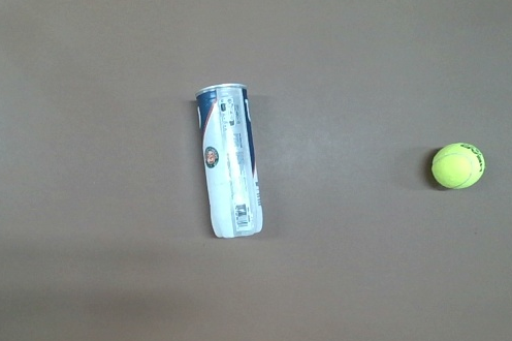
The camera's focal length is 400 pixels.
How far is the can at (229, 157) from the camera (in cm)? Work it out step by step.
True span ≈ 20.8 cm
Edges: (220, 85), (239, 236)
Span in pixels = √((239 - 220)² + (236 - 85)²) = 152 px
Depth = focal length · true span / span in pixels = 400 · 20.8 / 152 = 54.7 cm
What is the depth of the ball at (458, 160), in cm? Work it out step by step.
True span ≈ 6.5 cm
Edges: (458, 143), (458, 188)
Span in pixels = 188 - 143 = 45 px
Depth = focal length · true span / span in pixels = 400 · 6.5 / 45 = 57.8 cm
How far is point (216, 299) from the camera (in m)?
0.639
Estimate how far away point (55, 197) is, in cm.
62.7
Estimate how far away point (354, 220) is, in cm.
62.6
